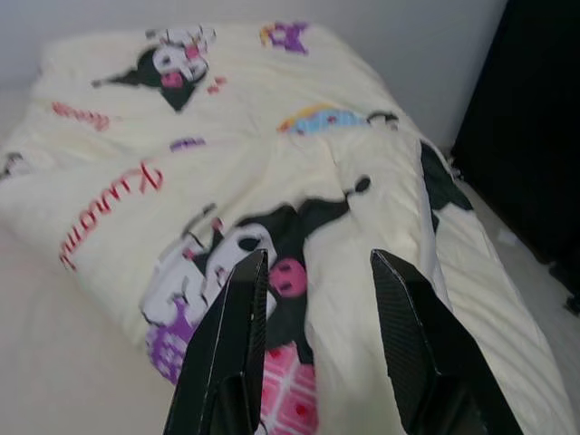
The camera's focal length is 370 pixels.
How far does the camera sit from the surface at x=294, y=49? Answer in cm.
72.8

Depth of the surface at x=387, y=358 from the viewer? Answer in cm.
9.8

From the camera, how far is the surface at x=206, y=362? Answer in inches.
2.8

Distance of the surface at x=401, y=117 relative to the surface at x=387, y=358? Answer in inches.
20.3

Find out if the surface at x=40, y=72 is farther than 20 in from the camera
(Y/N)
Y

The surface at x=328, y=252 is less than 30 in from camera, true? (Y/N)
Y

